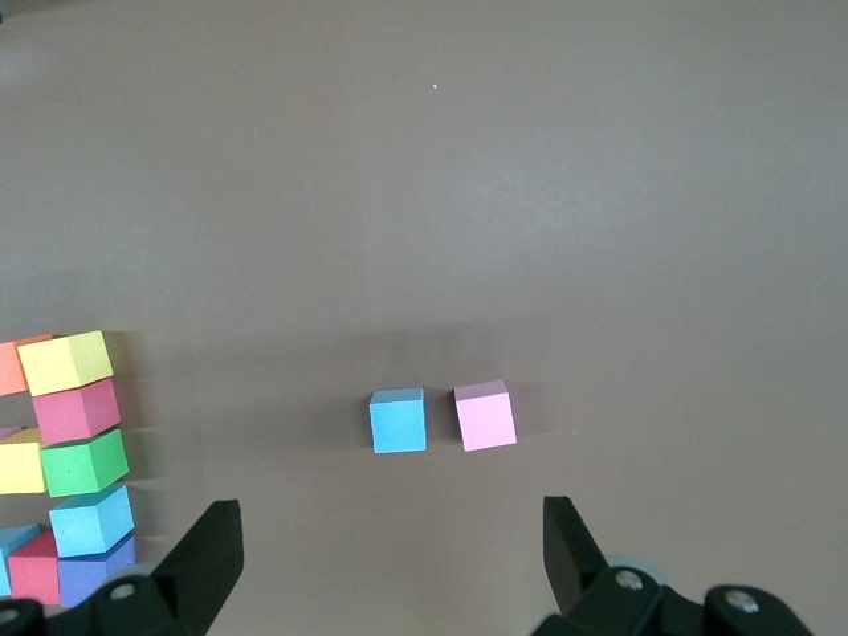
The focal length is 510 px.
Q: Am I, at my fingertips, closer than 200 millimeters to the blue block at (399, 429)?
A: no
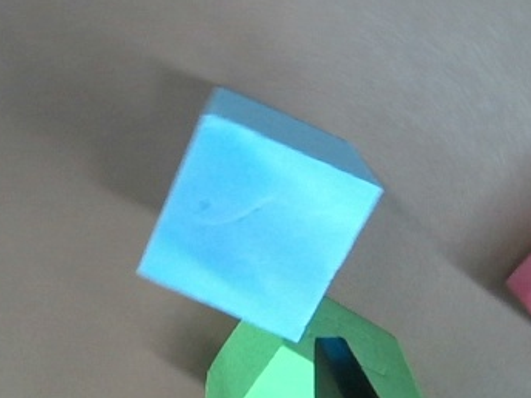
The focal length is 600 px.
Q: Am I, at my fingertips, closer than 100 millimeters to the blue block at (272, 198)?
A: yes
